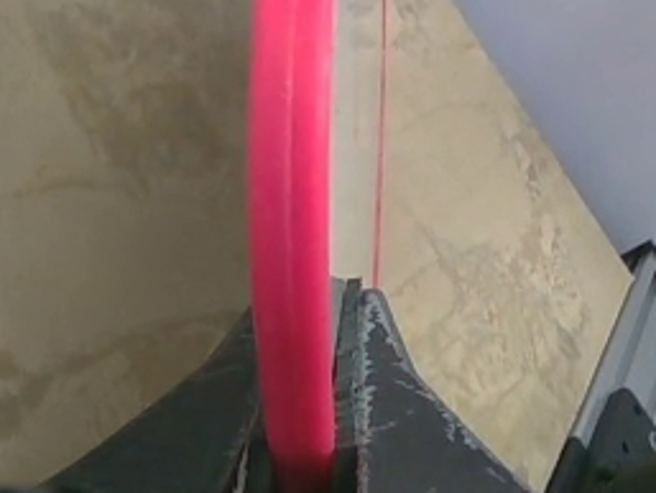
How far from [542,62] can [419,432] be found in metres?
0.645

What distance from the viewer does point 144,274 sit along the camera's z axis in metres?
0.352

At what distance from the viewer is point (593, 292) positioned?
639 mm

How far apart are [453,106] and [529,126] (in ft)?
0.330

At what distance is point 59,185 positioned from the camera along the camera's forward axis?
341 mm

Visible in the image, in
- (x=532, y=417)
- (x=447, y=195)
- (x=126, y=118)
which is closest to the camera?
(x=126, y=118)

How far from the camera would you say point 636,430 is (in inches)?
22.34

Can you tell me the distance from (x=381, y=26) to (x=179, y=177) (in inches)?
9.28

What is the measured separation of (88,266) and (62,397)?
4.8cm

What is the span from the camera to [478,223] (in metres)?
0.563

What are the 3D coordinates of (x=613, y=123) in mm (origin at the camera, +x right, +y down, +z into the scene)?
(206, -88, 702)

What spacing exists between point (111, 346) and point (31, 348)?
2.9 cm

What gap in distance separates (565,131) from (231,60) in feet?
1.133

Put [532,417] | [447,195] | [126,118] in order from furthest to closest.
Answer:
[447,195] → [532,417] → [126,118]

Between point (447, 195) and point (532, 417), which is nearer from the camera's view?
point (532, 417)

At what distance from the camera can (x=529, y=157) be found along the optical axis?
661 millimetres

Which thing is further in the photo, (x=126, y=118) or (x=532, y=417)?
(x=532, y=417)

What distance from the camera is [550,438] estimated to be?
0.510m

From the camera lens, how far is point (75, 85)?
367mm

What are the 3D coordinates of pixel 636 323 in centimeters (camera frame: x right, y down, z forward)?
(20.3, 5.0, 65.1)

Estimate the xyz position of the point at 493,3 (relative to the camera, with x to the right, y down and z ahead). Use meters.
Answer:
(0.119, -0.174, 0.698)

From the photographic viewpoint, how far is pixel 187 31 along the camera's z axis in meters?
0.434
